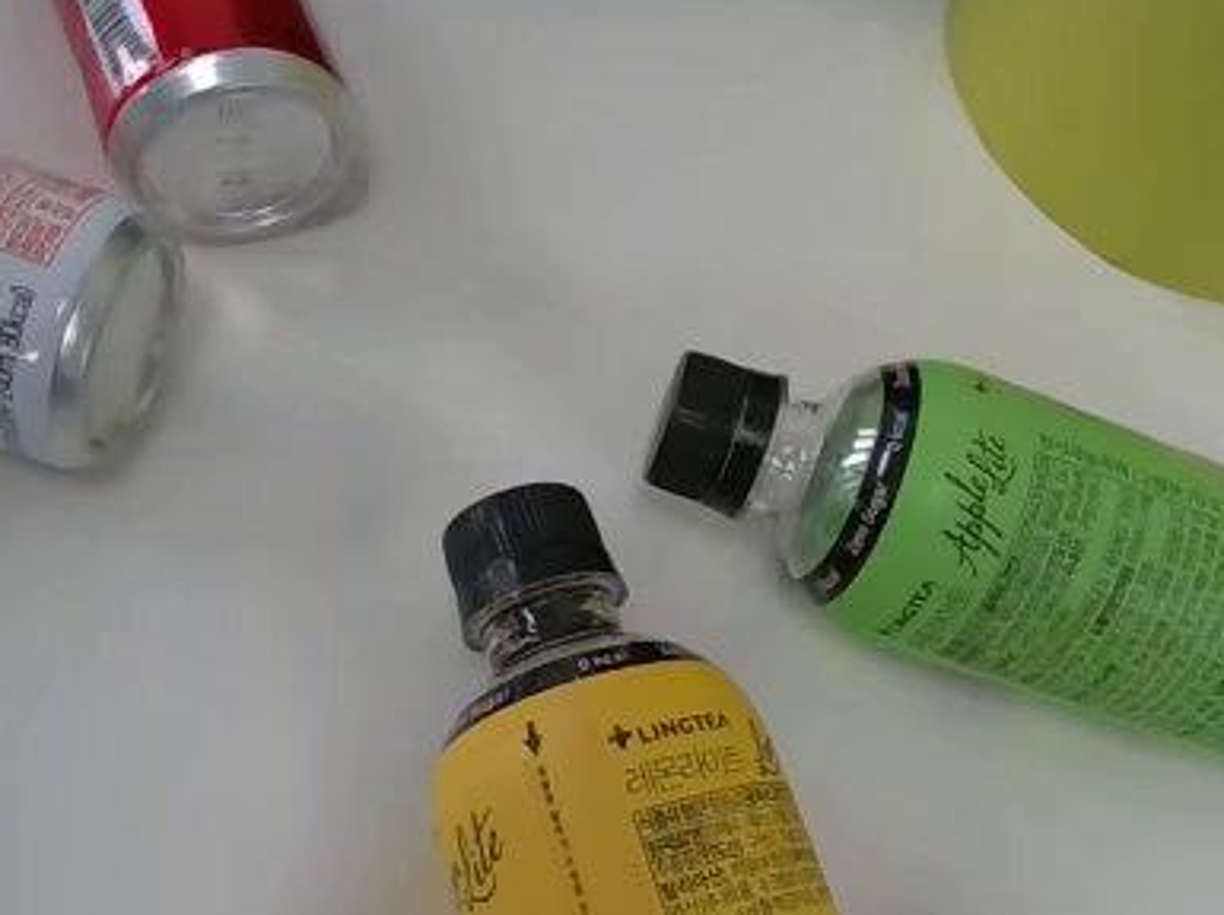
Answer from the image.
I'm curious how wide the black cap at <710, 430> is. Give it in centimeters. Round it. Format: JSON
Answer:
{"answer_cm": 2}
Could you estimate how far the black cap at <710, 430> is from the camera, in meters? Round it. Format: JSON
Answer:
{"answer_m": 0.26}
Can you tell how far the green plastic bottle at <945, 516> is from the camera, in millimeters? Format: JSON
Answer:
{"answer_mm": 246}
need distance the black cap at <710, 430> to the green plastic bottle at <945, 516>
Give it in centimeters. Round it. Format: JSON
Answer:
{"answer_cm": 5}
